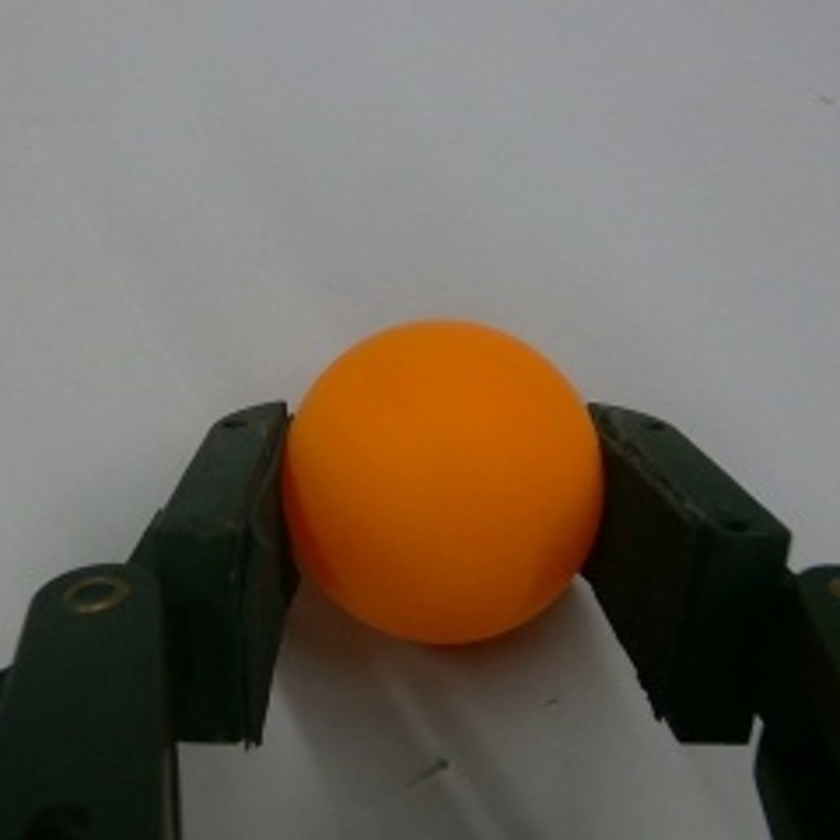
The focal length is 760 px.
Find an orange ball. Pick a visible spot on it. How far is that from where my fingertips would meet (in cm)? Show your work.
Where the fingertips would meet: pixel (433, 463), depth ≈ 11.2 cm
Orange ball: pixel (442, 449), depth ≈ 7.0 cm
Ahead = object depth − fingertip depth = 7.0 − 11.2 = -4.2 cm
Right of the fingertips ≈ -0.2 cm
Down from the fingertips ≈ -0.4 cm
Distance = √(ahead² + right² + down²) = √((-4.2)² + (-0.2)² + (-0.4)²) = 4.2 cm
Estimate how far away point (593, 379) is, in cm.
12.6
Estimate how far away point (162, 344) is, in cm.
12.1
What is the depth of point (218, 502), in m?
0.07
